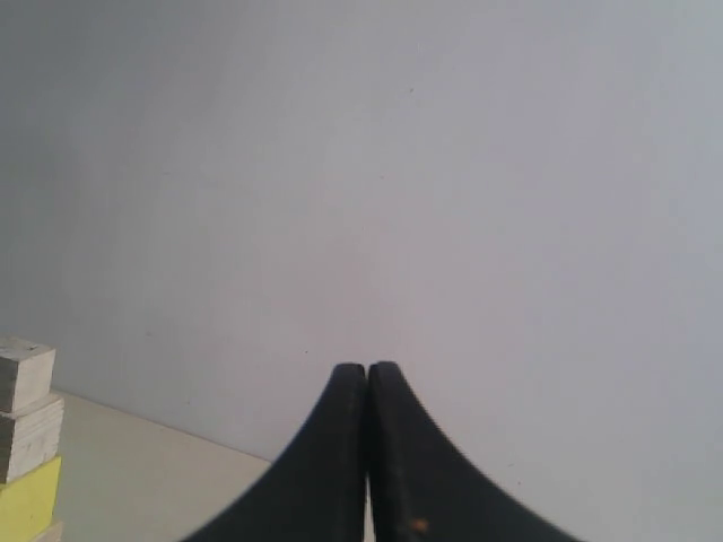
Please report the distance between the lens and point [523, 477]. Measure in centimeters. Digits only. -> 70.6
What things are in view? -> Stacked blocks, a wall, a flat surface, dark gripper fingers
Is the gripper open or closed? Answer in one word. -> Closed
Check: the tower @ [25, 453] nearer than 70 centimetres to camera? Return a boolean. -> true
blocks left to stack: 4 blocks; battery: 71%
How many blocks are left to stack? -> There are 4 blocks left to stack.
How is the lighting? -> Dim and uneven
